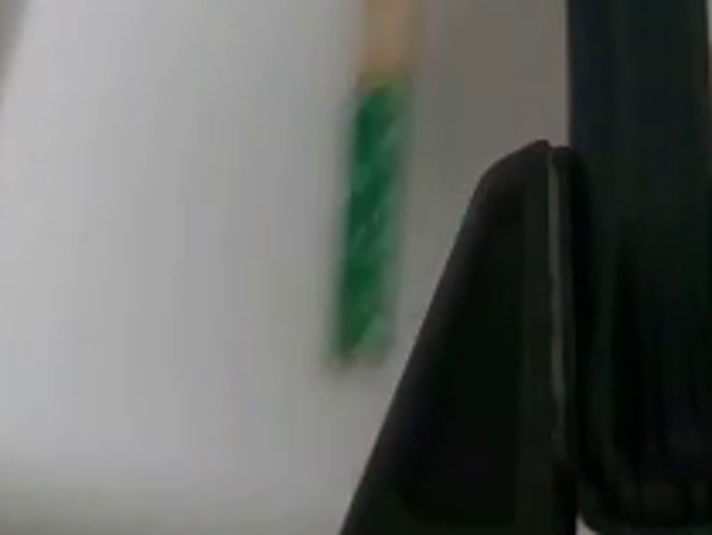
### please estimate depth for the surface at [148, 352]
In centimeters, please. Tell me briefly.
Approximately 30.5 cm.

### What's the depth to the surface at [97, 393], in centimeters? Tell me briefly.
Maybe 30.7 cm.

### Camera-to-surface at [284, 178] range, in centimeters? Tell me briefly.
I'd say 30.0 cm.

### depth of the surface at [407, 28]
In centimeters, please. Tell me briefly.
I'd estimate 29.5 cm.

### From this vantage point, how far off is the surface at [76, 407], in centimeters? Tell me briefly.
Somewhere near 30.8 cm.

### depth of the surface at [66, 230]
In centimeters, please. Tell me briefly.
Roughly 31.4 cm from the viewpoint.

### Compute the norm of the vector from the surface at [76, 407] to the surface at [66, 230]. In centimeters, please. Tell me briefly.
The distance is about 4.7 cm.

